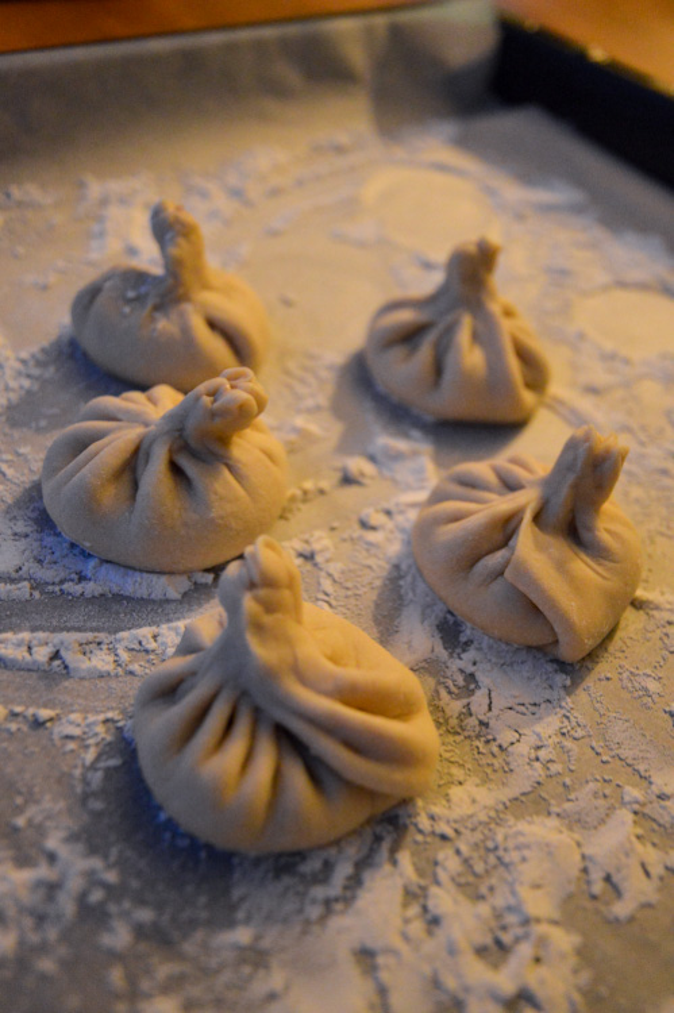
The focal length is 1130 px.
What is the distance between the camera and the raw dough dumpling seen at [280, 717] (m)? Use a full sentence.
The estimated depth of the raw dough dumpling seen at [280, 717] from the camera is 0.245 m.
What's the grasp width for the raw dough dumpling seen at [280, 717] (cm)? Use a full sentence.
The raw dough dumpling seen at [280, 717] measures 6.2 cm across.
